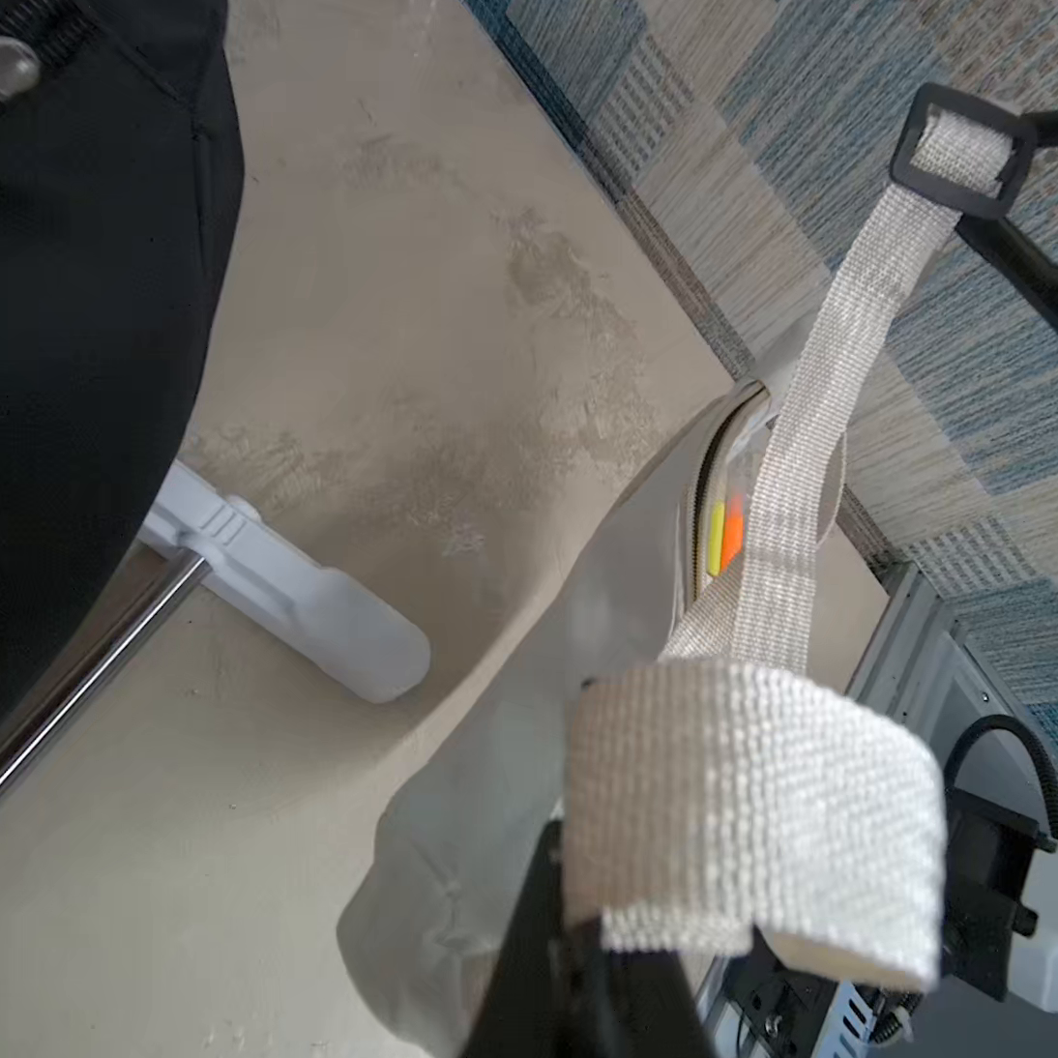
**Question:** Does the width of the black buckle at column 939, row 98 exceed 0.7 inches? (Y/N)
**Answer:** Y.

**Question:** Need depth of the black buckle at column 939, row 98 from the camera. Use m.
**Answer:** Roughly 0.206 meters.

